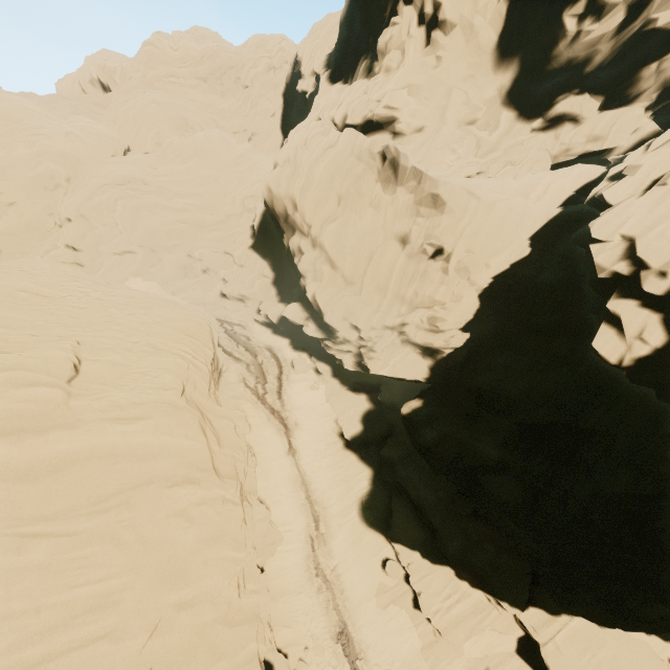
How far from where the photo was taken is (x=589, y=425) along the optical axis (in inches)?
539

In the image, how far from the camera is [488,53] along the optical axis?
21.6 metres

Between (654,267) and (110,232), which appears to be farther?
(110,232)

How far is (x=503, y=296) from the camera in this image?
1895cm

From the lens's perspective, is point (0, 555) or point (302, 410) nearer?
point (0, 555)

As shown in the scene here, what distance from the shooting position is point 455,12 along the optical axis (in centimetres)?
1944

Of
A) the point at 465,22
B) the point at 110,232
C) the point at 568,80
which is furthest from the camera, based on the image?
the point at 110,232

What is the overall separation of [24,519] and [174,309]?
40.0 feet

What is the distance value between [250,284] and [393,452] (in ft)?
64.9

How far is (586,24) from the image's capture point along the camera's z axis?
2006 centimetres

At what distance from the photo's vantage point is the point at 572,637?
16797 mm

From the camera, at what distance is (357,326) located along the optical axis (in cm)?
2373

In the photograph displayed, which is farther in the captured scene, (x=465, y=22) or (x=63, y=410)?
(x=465, y=22)

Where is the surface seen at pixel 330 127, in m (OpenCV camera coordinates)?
(-0.31, -13.80, 22.25)

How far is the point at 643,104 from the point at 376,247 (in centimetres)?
2093

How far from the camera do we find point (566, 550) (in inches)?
535

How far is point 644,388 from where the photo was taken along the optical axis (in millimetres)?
13008

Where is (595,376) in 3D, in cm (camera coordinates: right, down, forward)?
(1123, 179, 1446)

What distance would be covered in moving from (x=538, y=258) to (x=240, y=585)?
70.2ft

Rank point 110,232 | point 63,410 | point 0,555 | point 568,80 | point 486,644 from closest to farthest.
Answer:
point 0,555 → point 63,410 → point 486,644 → point 568,80 → point 110,232

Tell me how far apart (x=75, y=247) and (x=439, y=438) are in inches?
1474

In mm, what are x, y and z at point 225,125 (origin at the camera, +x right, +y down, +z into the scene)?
(-14736, -28274, 45125)

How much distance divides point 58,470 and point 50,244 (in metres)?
33.9
